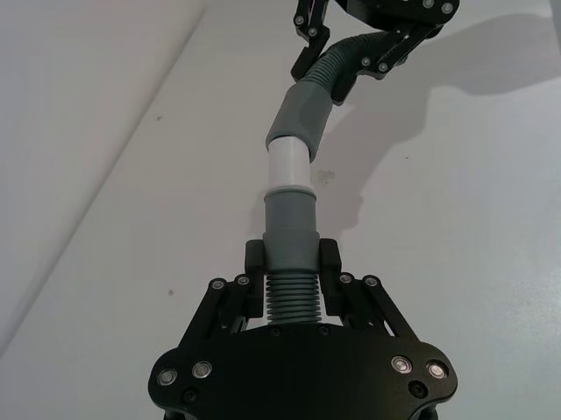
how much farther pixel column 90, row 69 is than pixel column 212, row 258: 131 millimetres
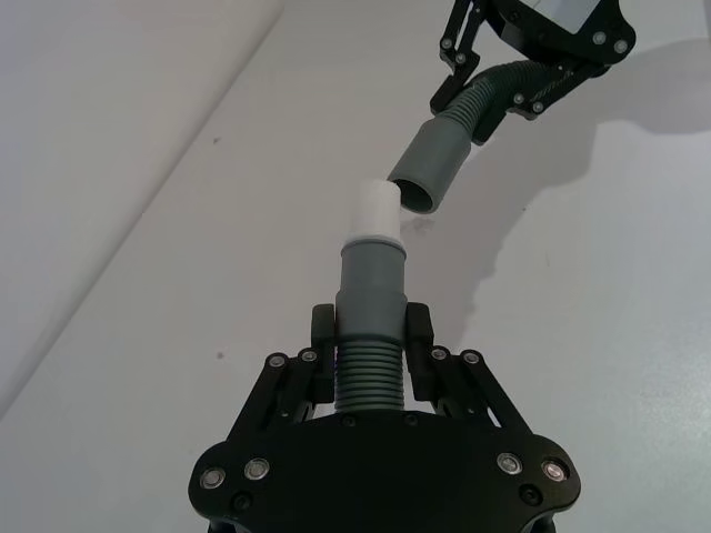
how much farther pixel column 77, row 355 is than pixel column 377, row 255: 194 millimetres
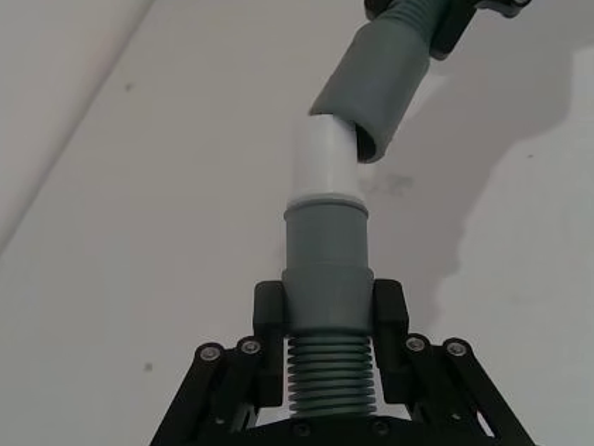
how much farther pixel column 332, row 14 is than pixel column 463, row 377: 318 millimetres
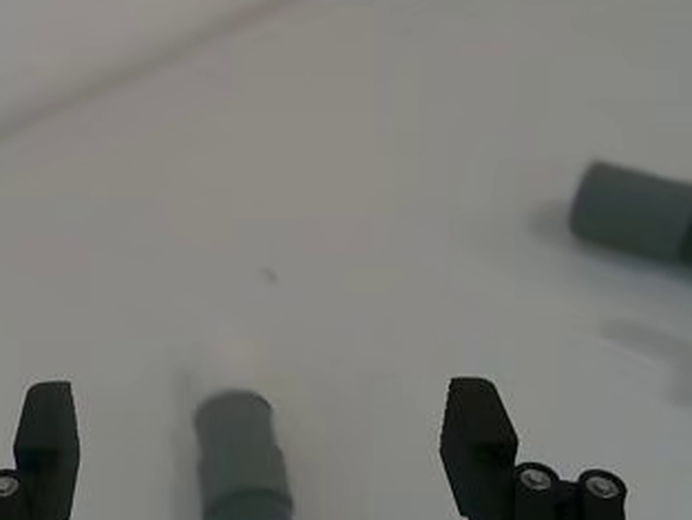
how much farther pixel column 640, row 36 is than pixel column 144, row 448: 168 millimetres
